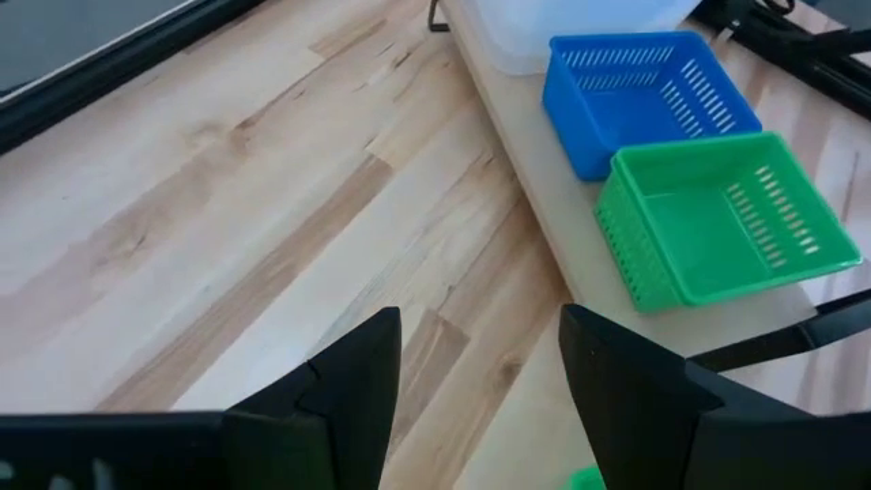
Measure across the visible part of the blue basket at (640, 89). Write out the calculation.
Physical span ≈ 13.5 cm
Edge pixels: (550, 117), (719, 64)
Apparent span = √((719 − 550)² + (117 − 64)²) = 177 px
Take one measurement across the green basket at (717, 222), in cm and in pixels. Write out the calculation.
Physical span ≈ 15.2 cm
Edge pixels: (608, 241), (812, 188)
Apparent span = √((812 − 608)² + (241 − 188)²) = 211 px
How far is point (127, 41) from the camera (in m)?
0.366
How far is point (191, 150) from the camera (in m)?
0.353
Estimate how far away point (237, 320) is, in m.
0.304
